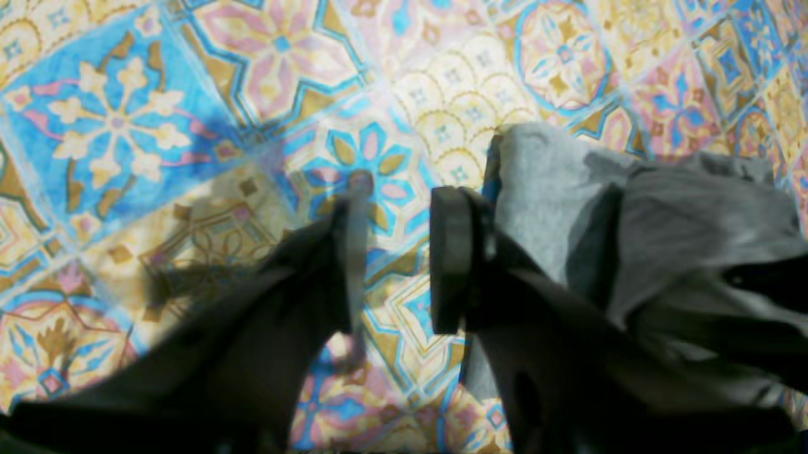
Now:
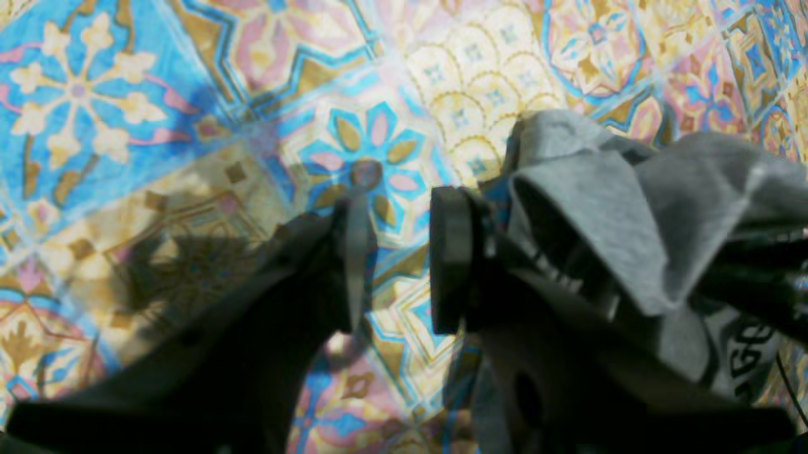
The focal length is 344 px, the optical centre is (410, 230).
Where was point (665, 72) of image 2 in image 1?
[632, 84]
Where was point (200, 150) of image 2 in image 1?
[219, 168]
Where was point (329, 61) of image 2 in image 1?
[326, 90]
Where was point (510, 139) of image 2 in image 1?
[490, 150]
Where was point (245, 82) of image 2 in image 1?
[256, 111]
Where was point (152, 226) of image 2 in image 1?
[179, 233]
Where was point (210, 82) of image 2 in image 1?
[227, 112]
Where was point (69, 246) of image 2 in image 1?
[109, 252]
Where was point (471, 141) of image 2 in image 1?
[453, 153]
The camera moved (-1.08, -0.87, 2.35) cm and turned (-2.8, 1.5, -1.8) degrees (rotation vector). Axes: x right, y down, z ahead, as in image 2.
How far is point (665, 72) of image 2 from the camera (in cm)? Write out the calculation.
Same point in image 1: (632, 84)
Lens distortion: small
Corrected for the turn = (632, 84) rotated by (2.8, -1.5, 1.8) degrees = (629, 73)
Shift in x = 629 - 665 = -36 px
Pixels from centre = 629 - 410 = 219 px
Depth = (focal length * move right - pixels from centre * move ahead) / shift = (344 * (-1.08) - 219 * 2.35) / (-36) = (-371.52 - 514.65) / (-36) = -886.17 / (-36) = 24.6 cm
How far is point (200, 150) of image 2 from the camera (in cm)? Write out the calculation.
Same point in image 1: (219, 168)
Lens distortion: small
Corrected for the turn = (219, 168) rotated by (2.8, -1.5, 1.8) degrees = (207, 143)
Shift in x = 207 - 200 = 7 px, too small to triangulate
Depth ~ 15.2 cm
